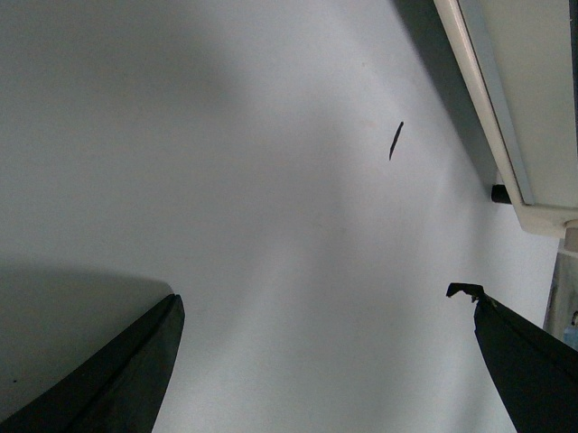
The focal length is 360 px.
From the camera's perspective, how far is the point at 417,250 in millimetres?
208

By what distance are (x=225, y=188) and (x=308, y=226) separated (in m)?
0.040

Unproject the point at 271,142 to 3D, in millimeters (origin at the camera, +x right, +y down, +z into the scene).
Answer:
(-6, -26, 117)

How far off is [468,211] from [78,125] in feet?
0.849

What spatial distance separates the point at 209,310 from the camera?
0.108 metres

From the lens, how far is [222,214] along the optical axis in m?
0.107

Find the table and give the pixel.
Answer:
(271, 225)

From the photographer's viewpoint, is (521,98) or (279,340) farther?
(521,98)

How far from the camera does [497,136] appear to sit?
0.192 meters

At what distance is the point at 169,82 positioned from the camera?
0.091 meters

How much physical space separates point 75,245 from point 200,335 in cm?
4.4

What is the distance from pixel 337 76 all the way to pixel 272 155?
0.046 metres

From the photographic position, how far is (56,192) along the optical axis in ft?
0.251

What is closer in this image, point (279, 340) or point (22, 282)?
point (22, 282)

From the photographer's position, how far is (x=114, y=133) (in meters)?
0.083

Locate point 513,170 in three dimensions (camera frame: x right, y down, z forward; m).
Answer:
(0.139, -0.032, 0.221)

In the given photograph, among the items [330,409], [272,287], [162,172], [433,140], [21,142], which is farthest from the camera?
[433,140]

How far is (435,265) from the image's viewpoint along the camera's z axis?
23.0cm
